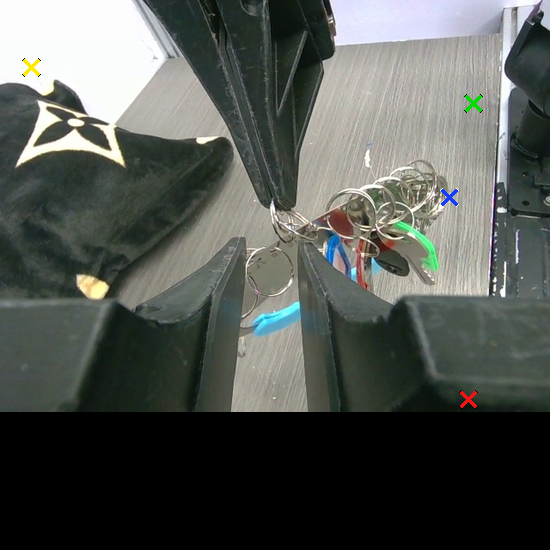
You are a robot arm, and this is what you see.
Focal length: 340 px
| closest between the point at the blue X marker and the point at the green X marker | the point at the blue X marker |
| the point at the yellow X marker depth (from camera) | 597 mm |
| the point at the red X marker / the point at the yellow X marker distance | 774 mm |
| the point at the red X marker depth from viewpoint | 30 mm |
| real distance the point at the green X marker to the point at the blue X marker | 166 mm |
